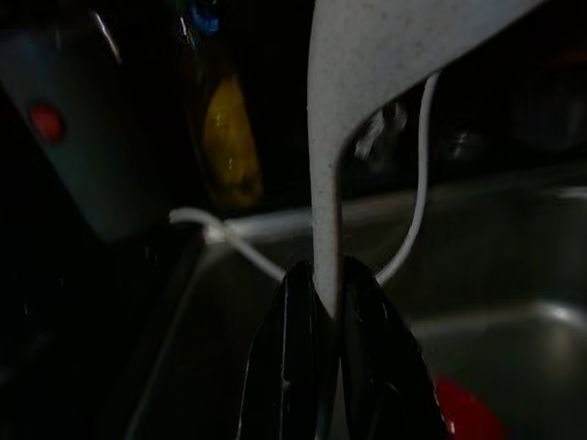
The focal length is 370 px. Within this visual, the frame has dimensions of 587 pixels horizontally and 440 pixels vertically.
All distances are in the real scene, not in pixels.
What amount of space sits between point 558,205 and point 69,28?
0.571 m

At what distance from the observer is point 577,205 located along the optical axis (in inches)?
17.20

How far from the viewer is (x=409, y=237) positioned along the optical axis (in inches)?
17.98

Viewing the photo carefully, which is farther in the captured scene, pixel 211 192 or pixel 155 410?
pixel 211 192

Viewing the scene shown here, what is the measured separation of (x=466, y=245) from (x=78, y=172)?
1.583 feet

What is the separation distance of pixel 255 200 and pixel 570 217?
0.393 metres

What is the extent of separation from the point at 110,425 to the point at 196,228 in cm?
26.2

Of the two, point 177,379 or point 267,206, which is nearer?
point 177,379

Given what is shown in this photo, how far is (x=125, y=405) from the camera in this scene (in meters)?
0.274

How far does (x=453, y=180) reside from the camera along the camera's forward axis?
0.469 meters

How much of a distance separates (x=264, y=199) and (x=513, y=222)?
1.056 feet

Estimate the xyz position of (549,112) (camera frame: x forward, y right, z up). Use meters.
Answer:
(0.463, 0.323, 0.125)

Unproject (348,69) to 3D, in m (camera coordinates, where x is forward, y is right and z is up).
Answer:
(0.066, 0.010, 0.026)

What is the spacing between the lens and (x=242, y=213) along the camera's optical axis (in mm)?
504

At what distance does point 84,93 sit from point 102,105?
2.0 centimetres

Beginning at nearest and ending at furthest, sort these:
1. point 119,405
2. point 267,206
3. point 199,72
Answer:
1. point 119,405
2. point 199,72
3. point 267,206

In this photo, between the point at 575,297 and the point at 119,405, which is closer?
the point at 119,405

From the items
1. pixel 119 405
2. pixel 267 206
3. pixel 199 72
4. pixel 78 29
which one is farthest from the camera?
pixel 267 206

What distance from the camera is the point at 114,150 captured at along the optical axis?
42.5 cm

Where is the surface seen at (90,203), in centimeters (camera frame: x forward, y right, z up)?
(44.6, -24.5, 1.1)

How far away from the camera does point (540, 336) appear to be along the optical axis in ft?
1.580

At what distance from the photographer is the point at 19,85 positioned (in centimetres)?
38.5

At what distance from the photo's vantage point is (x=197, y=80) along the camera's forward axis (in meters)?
0.440
